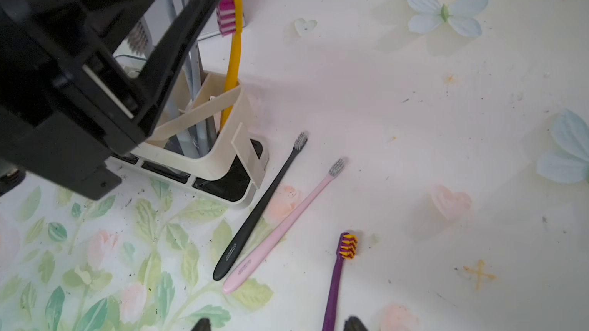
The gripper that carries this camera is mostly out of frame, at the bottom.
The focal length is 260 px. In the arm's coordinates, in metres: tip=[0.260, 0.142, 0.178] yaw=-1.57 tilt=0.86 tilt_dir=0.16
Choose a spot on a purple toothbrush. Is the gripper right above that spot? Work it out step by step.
Purple toothbrush: pixel (334, 291)
Going straight down, the gripper lands at: (308, 305)
Gap right in the picture: about 0.026 m
Gap up in the picture: about 0.012 m
Picture right, in the arm's axes = (cos(yaw), sin(yaw)) = (cos(-1.57), sin(-1.57)) = (0.001, -1.000)
Picture up, in the arm's axes = (-sin(yaw), cos(yaw)) = (1.000, 0.001)
Move = gap right * picture right + gap up * picture up = 0.026 * (0.001, -1.000) + 0.012 * (1.000, 0.001) = (0.012, -0.026) m
Goal = tip + move = (0.260, 0.142) + (0.012, -0.026) = (0.272, 0.116) m
Distance to move = sqrt(0.012^2 + (-0.026)^2) = 0.029 m
Lined up (within 0.02 m)? 0.029 >= 0.02, so no
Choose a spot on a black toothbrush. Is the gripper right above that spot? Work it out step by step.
Black toothbrush: pixel (258, 207)
Going straight down, the gripper lands at: (308, 305)
Gap right in the picture: about -0.053 m
Gap up in the picture: about 0.094 m
Picture right, in the arm's axes = (cos(yaw), sin(yaw)) = (cos(-1.57), sin(-1.57)) = (0.001, -1.000)
Picture up, in the arm's axes = (-sin(yaw), cos(yaw)) = (1.000, 0.001)
Move = gap right * picture right + gap up * picture up = -0.053 * (0.001, -1.000) + 0.094 * (1.000, 0.001) = (0.094, 0.053) m
Goal = tip + move = (0.260, 0.142) + (0.094, 0.053) = (0.354, 0.195) m
Distance to move = sqrt(0.094^2 + 0.053^2) = 0.108 m
Lined up (within 0.02 m)? 0.108 >= 0.02, so no
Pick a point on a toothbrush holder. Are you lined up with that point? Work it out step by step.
Toothbrush holder: pixel (222, 140)
Going straight down, the gripper lands at: (308, 305)
Gap right in the picture: about -0.057 m
Gap up in the picture: about 0.115 m
Picture right, in the arm's axes = (cos(yaw), sin(yaw)) = (cos(-1.57), sin(-1.57)) = (0.001, -1.000)
Picture up, in the arm's axes = (-sin(yaw), cos(yaw)) = (1.000, 0.001)
Move = gap right * picture right + gap up * picture up = -0.057 * (0.001, -1.000) + 0.115 * (1.000, 0.001) = (0.115, 0.057) m
Goal = tip + move = (0.260, 0.142) + (0.115, 0.057) = (0.375, 0.199) m
Distance to move = sqrt(0.115^2 + 0.057^2) = 0.128 m
Lined up (within 0.02 m)? 0.128 >= 0.02, so no
